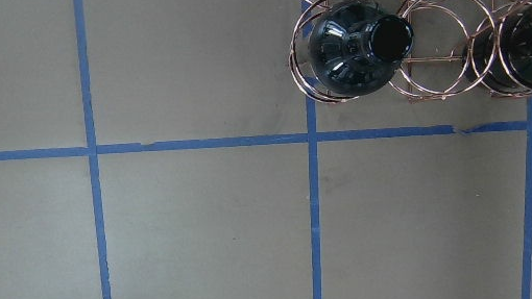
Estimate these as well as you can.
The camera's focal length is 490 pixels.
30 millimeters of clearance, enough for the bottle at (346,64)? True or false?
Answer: false
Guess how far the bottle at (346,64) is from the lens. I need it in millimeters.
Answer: 350
